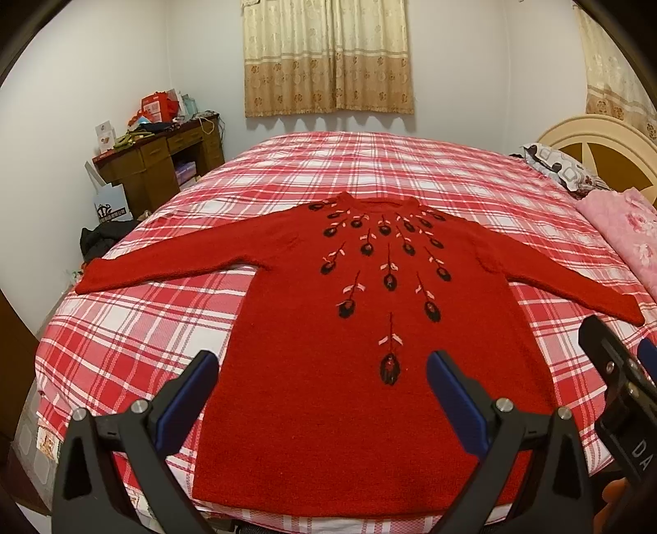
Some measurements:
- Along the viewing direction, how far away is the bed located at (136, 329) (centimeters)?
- That's 27.2 centimeters.
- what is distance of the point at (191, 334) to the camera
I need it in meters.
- Its depth is about 0.274 meters.
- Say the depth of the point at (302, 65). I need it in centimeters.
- Around 165.0 centimeters.
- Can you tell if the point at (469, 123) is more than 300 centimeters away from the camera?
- No
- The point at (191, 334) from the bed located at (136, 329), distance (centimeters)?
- Roughly 9.7 centimeters in a straight line.
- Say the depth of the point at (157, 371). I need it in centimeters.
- The point at (157, 371) sits about 23.1 centimeters away.
